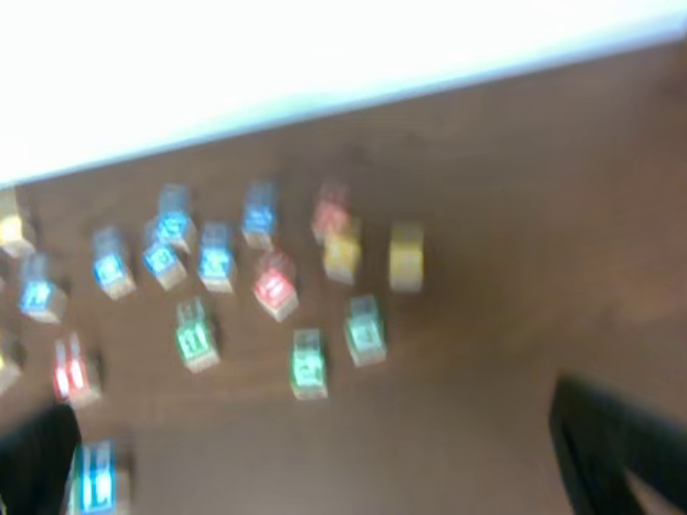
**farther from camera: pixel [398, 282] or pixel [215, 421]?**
I think pixel [398, 282].

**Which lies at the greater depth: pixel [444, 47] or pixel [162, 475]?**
Pixel [444, 47] is farther.

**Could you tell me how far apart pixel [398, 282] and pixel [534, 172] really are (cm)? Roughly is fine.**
Best guess: 21 cm.

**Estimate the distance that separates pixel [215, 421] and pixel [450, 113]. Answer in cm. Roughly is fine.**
Close to 45 cm.

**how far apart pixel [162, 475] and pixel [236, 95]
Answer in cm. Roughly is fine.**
Around 43 cm, point to point.

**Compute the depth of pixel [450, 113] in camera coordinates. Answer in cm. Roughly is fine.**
The depth is 60 cm.

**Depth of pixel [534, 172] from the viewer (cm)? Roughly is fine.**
About 55 cm from the camera.

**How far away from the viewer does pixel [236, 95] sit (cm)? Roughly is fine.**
About 56 cm.

